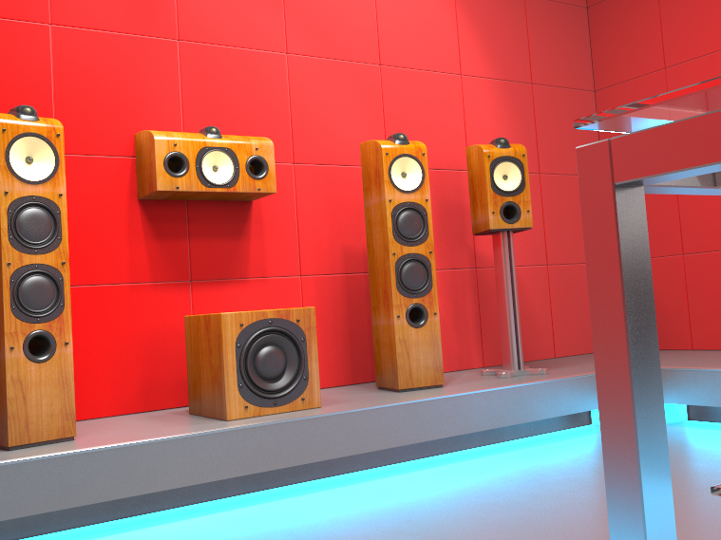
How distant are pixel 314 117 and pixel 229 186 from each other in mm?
686

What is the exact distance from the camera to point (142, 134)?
3.29 m

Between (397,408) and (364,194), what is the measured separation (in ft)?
3.30

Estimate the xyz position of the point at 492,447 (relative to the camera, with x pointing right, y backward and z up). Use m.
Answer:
(0.53, -3.38, -0.71)

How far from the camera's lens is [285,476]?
2959 mm

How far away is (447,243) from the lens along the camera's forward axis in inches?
164

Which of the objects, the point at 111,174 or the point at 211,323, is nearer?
the point at 211,323

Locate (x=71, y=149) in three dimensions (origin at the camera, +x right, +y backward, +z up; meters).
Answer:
(-1.10, -3.24, 0.46)

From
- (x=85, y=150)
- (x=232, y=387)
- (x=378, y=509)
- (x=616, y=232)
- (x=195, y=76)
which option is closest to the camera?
(x=616, y=232)

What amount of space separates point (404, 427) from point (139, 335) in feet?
3.63

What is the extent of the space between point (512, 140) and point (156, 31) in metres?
1.94

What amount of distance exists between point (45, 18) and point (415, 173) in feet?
5.06

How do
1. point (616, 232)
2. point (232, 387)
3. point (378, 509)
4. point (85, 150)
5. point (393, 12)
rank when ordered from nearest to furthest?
point (616, 232), point (378, 509), point (232, 387), point (85, 150), point (393, 12)

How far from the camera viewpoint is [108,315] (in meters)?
3.27

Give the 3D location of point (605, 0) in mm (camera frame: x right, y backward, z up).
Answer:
(1404, -4723, 1546)

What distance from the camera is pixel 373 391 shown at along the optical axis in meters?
3.46

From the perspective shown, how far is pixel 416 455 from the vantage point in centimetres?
325

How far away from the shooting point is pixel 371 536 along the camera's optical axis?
7.27 ft

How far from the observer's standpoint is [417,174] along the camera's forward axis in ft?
11.3

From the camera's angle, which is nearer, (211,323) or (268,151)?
(211,323)

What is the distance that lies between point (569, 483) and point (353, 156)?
187cm

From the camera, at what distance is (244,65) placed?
12.0 feet

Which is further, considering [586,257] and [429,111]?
[429,111]
